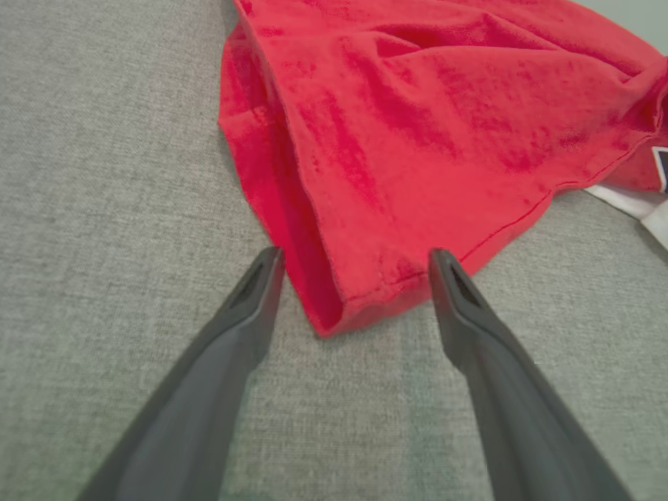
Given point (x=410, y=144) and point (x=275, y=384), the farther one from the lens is point (x=410, y=144).
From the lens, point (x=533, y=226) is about 153 millimetres away.
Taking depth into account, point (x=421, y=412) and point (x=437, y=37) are 170 millimetres apart.
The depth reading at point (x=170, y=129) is 127 millimetres.
